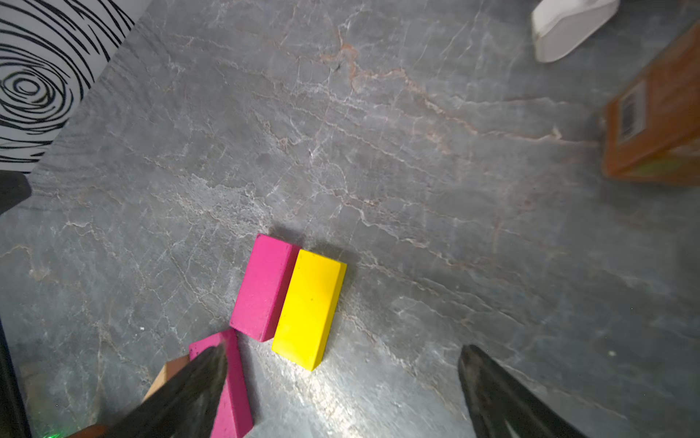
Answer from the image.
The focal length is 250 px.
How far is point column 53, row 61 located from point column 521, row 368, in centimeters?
around 54.9 cm
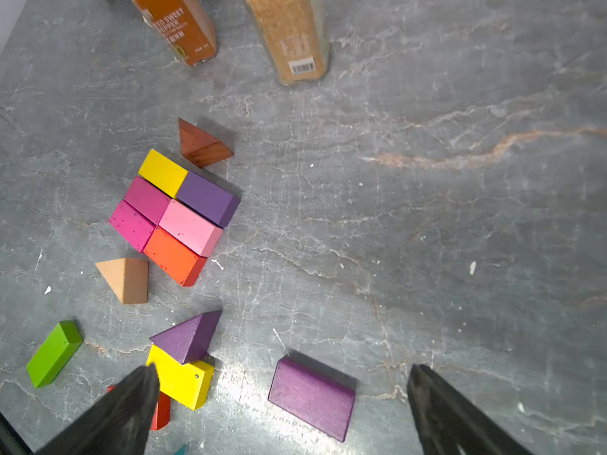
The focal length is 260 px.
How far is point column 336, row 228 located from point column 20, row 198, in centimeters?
around 44.1 cm
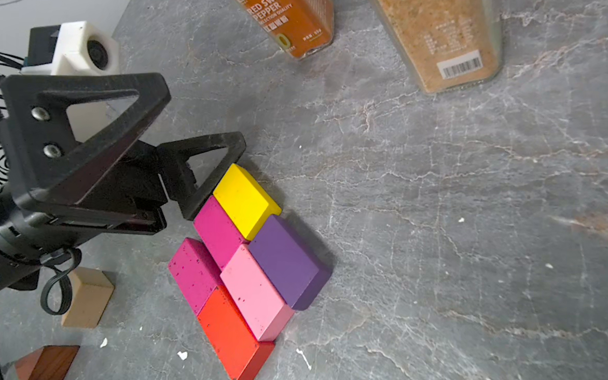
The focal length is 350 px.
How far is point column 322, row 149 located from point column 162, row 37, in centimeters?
around 34.2 cm
